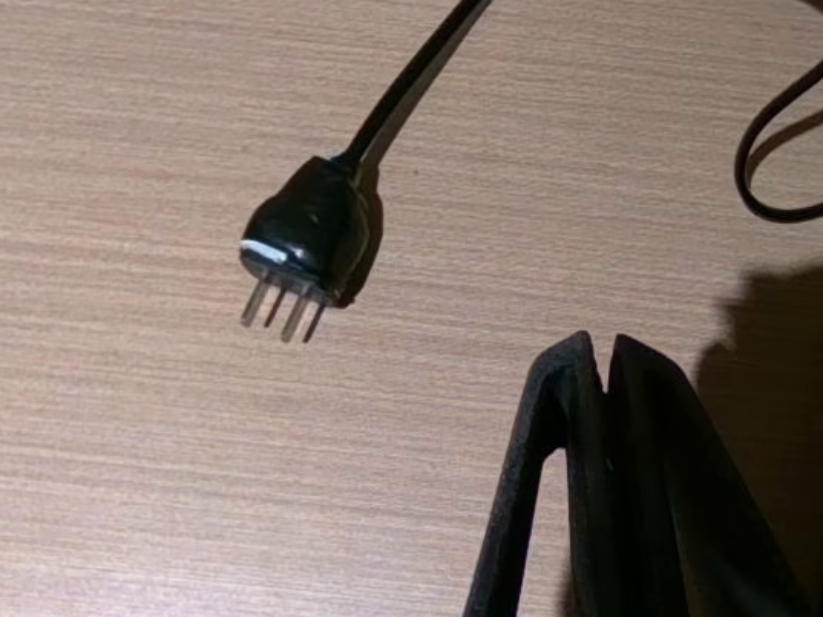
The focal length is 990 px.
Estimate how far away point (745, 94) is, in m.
0.30
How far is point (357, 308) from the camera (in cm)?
28.6
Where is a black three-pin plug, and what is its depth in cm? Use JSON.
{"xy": [308, 233], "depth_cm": 26.4}
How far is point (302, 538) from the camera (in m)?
0.27
